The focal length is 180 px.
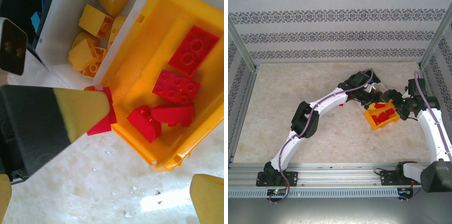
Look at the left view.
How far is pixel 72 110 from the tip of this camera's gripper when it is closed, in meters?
0.043

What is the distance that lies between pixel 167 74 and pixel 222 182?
168 mm

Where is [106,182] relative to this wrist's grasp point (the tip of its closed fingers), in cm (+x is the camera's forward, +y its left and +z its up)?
(24.5, 0.3, -9.3)

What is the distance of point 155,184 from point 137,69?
0.179m

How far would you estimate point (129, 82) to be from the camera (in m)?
0.260

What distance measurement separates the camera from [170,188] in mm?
278

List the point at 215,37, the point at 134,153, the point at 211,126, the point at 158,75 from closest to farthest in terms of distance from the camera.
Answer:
the point at 211,126 < the point at 215,37 < the point at 158,75 < the point at 134,153

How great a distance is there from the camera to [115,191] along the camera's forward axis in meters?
0.332

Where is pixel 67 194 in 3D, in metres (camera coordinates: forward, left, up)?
(0.399, 0.098, -0.184)

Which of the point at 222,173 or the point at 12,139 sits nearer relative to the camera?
the point at 12,139

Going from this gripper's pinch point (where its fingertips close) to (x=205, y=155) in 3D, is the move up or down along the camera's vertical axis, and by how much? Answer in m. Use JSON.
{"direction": "down", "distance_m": 0.021}

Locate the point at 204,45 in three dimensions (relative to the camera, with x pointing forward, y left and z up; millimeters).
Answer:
(207, -101, 73)

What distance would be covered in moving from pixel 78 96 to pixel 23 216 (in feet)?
1.866

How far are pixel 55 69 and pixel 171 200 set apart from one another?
27.5 centimetres

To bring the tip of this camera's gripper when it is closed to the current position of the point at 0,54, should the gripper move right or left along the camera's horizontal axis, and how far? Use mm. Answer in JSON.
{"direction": "left", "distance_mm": 86}

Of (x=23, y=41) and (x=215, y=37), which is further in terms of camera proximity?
(x=215, y=37)

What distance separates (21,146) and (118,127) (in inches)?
6.52

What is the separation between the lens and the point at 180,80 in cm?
22.4

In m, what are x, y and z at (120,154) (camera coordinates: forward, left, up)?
(0.313, -0.014, -0.073)

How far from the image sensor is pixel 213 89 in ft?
0.744

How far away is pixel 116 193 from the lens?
33.1 cm

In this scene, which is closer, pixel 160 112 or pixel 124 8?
pixel 160 112

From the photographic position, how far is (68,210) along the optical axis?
0.408 m

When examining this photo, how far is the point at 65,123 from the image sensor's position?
4.10 inches

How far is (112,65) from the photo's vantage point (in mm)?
206

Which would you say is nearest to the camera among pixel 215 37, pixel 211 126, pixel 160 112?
pixel 211 126

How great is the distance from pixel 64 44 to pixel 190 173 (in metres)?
0.267
